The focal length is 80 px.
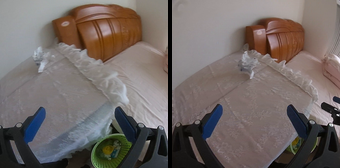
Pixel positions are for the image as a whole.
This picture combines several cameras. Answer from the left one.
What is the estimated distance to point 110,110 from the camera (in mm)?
250

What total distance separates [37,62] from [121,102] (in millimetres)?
397

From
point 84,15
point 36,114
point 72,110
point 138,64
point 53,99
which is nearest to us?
point 36,114

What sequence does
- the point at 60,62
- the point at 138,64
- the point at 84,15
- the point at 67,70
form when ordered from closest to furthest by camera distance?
the point at 67,70
the point at 60,62
the point at 84,15
the point at 138,64

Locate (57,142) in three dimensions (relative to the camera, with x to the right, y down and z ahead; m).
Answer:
(-0.074, 0.172, 0.191)

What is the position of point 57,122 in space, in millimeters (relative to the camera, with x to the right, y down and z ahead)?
(-77, 111, 217)

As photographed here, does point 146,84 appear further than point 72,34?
Yes

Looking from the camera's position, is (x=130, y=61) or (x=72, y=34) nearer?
(x=72, y=34)

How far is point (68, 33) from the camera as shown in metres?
0.496

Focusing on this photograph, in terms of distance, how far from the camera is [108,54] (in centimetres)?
79.0

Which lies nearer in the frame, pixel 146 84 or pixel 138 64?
pixel 146 84

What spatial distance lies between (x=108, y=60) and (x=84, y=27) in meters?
0.428

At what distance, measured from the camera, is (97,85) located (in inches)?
10.93

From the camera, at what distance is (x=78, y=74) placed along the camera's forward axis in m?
0.325

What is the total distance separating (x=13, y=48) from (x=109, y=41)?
31.82 inches

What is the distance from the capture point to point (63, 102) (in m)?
0.256

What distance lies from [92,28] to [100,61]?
41.7 cm

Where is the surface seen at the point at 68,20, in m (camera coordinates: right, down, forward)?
(-0.101, -0.436, 0.442)

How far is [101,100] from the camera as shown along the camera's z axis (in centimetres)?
24.6

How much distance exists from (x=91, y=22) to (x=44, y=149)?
798 mm

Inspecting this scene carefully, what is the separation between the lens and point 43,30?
1.531ft

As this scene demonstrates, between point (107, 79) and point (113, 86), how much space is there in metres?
0.030

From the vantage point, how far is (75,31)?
1.686 ft
